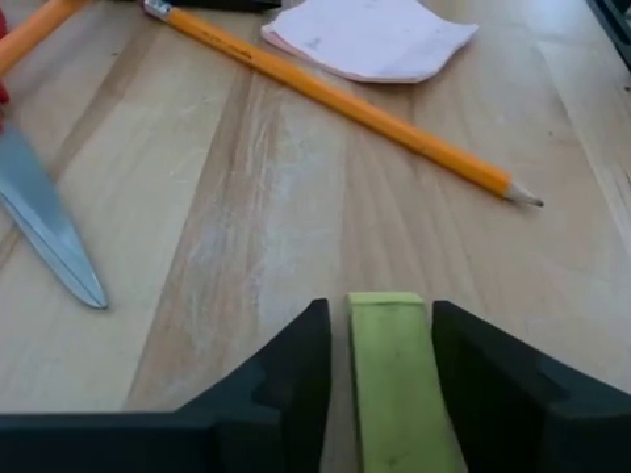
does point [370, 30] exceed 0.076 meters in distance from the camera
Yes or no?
Yes.

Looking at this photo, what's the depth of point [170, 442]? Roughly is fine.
Somewhere near 0.04 meters.

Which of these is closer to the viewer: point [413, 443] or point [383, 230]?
Point [413, 443], by the look of it.

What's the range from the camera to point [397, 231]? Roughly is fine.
It's 0.12 meters away.

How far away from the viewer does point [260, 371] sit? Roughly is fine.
0.07 meters, roughly.

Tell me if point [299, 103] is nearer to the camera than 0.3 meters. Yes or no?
Yes.

